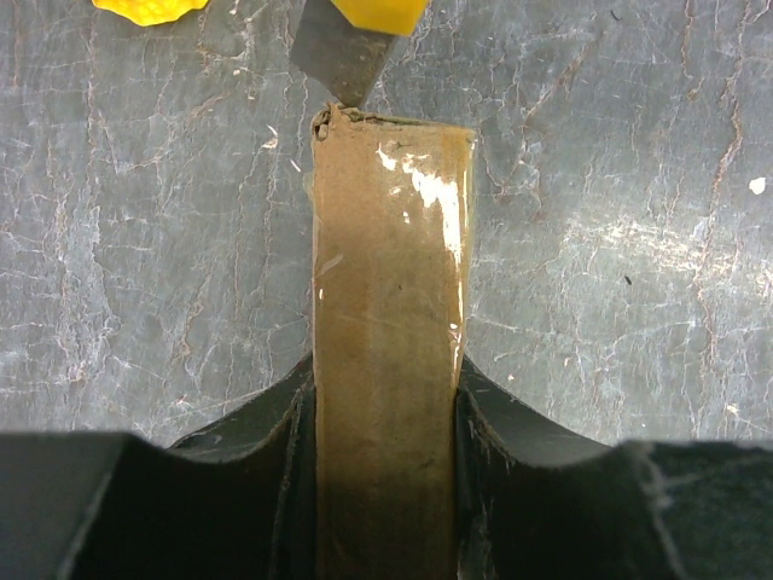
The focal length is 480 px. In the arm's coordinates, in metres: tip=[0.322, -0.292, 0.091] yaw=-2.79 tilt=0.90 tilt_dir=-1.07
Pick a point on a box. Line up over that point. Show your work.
Box: pixel (390, 301)
Where the gripper would land: (386, 353)
Offset right in the picture ≈ 0.010 m
Offset up in the picture ≈ 0.016 m
Picture right, in the arm's axes = (cos(yaw), sin(yaw)) = (cos(-2.79), sin(-2.79)) = (-0.939, -0.344)
Picture up, in the arm's axes = (-sin(yaw), cos(yaw)) = (0.344, -0.939)
Move = offset right · picture right + offset up · picture up = 0.010 · (-0.939, -0.344) + 0.016 · (0.344, -0.939) = (-0.004, -0.018) m
Target = tip + move = (0.322, -0.292) + (-0.004, -0.018) = (0.318, -0.310) m
Length of the move = √((-0.004)² + (-0.018)²) = 0.018 m
Lined up already (within 0.02 m)? 0.018 < 0.02, so yes
